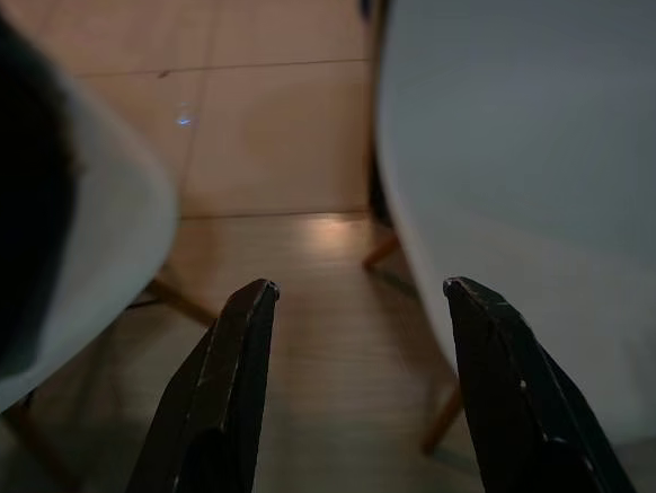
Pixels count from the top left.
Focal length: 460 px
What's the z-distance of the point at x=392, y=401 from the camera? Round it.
About 80 cm.
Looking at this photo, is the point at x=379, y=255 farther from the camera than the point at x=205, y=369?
Yes.
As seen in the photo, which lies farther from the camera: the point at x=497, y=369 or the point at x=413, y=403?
The point at x=413, y=403 is further.
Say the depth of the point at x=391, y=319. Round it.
About 85 cm from the camera.
